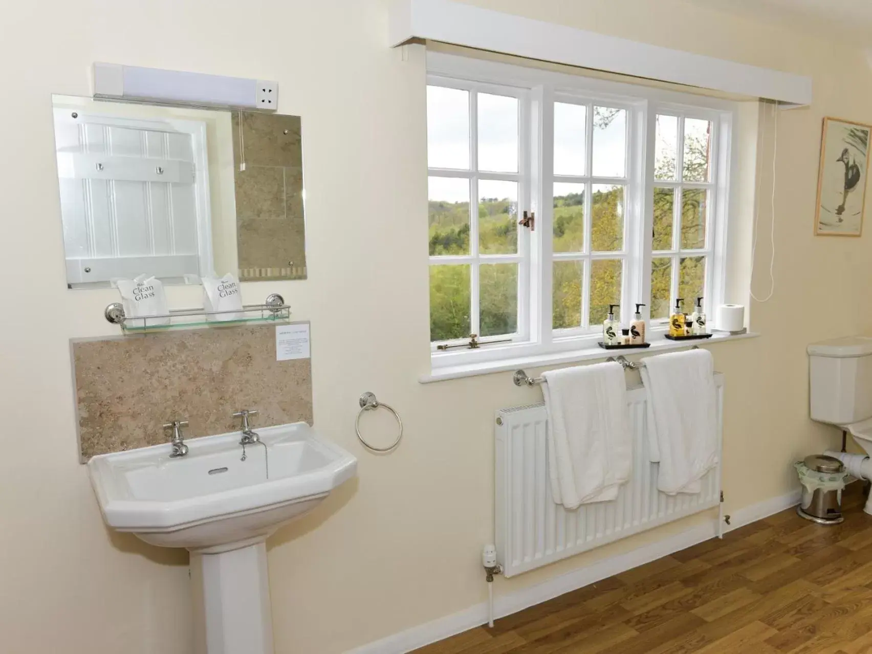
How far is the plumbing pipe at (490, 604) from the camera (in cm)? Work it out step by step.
Edge pixels: (490, 581), (490, 627)
Real span: about 16.7 cm
Span in the image = 627 - 581 = 46 px
Focal length: about 670 px
Depth = focal length * real span / span in the image = 670 * 16.7 / 46 = 243.2 cm
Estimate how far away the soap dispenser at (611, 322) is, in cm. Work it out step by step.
Edge pixels: (611, 303), (611, 345)
Real span: about 17.2 cm
Span in the image = 345 - 303 = 42 px
Depth = focal length * real span / span in the image = 670 * 17.2 / 42 = 274.4 cm
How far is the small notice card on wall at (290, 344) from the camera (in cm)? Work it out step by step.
Edge pixels: (292, 324), (292, 360)
Real span: about 10.7 cm
Span in the image = 360 - 324 = 36 px
Depth = focal length * real span / span in the image = 670 * 10.7 / 36 = 199.1 cm
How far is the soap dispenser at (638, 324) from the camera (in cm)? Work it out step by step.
Edge pixels: (637, 303), (637, 344)
Real span: about 17.2 cm
Span in the image = 344 - 303 = 41 px
Depth = focal length * real span / span in the image = 670 * 17.2 / 41 = 281.1 cm
